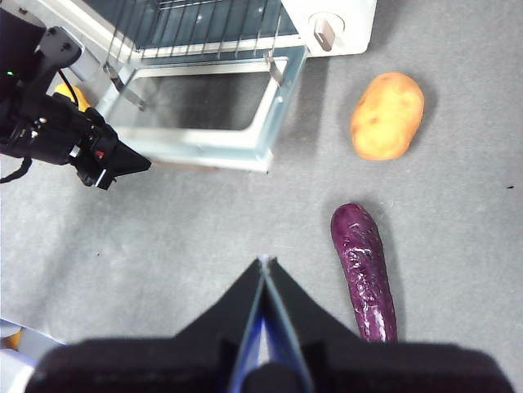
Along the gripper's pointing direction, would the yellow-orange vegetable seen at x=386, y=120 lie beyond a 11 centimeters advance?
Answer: Yes.
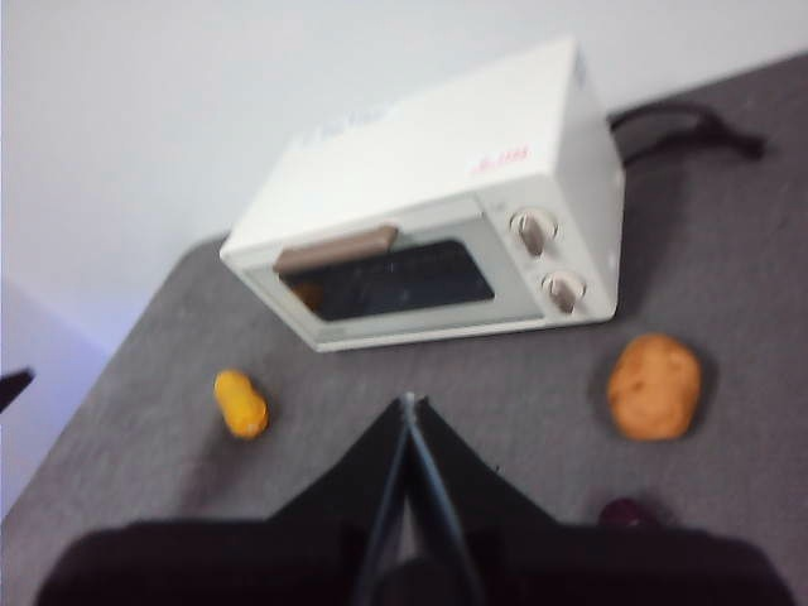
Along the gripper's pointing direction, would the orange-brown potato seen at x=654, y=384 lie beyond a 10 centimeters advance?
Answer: Yes.
